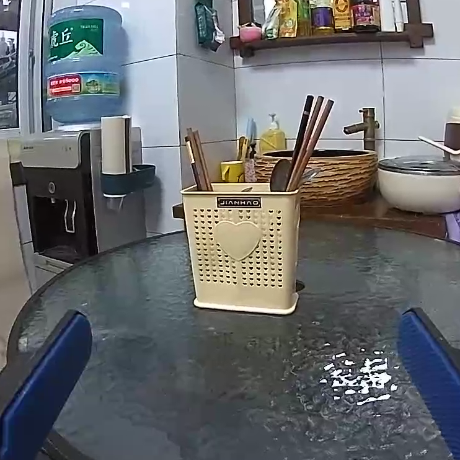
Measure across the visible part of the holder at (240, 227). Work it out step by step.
True size ~ 13.4 cm
Opposite edges: (190, 248), (296, 248)
Apparent size = 296 - 190 = 106 px
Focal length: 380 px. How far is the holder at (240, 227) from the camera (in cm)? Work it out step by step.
Distance from the camera = focal length * true size / apparent size = 380 * 13.4 / 106 = 48.0 cm
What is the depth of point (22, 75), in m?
1.165
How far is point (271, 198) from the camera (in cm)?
43.5
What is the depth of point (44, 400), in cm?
8.1
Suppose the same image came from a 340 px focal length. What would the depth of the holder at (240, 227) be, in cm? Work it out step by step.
Distance from the camera = focal length * true size / apparent size = 340 * 13.4 / 106 = 43.0 cm
